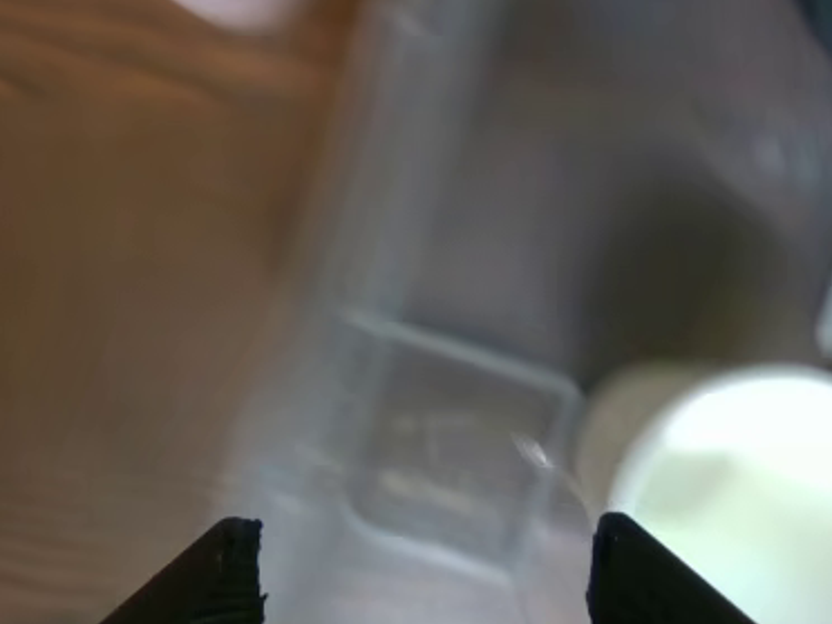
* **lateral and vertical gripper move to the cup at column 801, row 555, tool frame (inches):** right: 4.1, down: 2.9
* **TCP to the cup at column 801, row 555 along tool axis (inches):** 2.8
